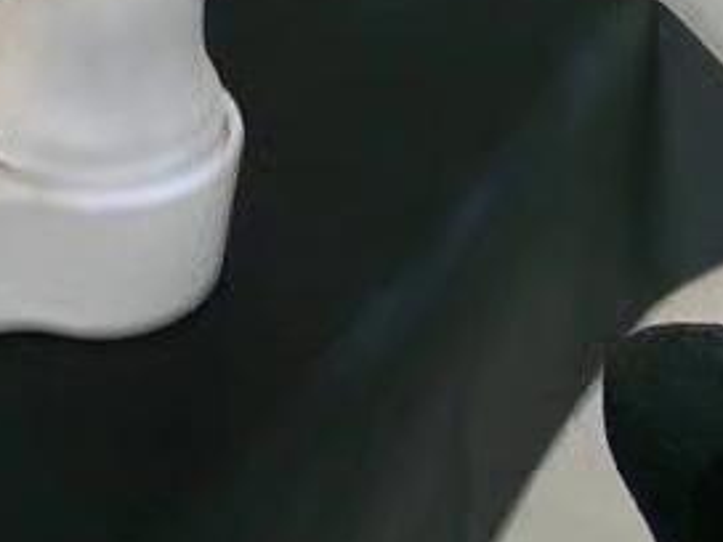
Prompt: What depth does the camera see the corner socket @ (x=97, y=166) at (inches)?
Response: 9.0 inches

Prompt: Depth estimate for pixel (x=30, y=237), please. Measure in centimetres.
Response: 23.2 centimetres

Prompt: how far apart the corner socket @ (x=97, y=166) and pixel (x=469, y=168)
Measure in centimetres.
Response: 13.3 centimetres

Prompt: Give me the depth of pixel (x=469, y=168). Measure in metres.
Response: 0.328 metres

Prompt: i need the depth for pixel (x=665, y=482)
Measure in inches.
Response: 3.7 inches

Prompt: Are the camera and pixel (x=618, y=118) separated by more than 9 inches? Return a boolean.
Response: true

